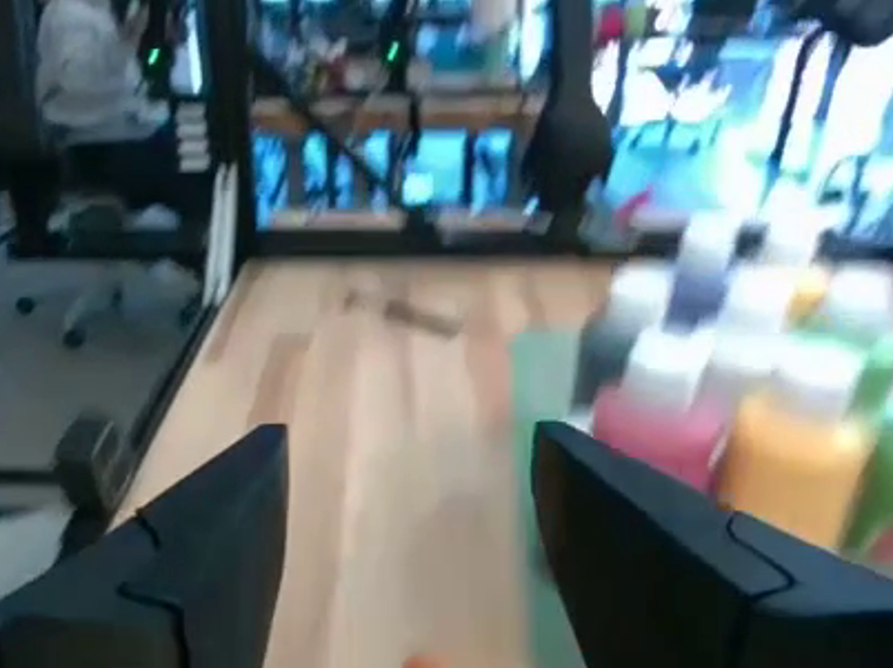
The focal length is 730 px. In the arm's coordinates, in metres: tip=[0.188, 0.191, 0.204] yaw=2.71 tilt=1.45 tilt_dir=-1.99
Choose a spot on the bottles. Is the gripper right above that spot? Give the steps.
Bottles: pixel (760, 422)
Spot straight below the gripper: below the picture
Error right in the picture ≈ 0.136 m
Error up in the picture ≈ 0.144 m
Picture right, in the arm's axes = (cos(yaw), sin(yaw)) = (cos(2.71), sin(2.71)) = (-0.908, 0.418)
Picture up, in the arm's axes = (-sin(yaw), cos(yaw)) = (-0.418, -0.908)
Move = error right * picture right + error up * picture up = 0.136 * (-0.908, 0.418) + 0.144 * (-0.418, -0.908) = (-0.184, -0.074) m
Target = tip + move = (0.188, 0.191) + (-0.184, -0.074) = (0.004, 0.117) m
Distance to move = sqrt((-0.184)^2 + (-0.074)^2) = 0.198 m
Lined up (within 0.02 m)? 0.198 >= 0.02, so no
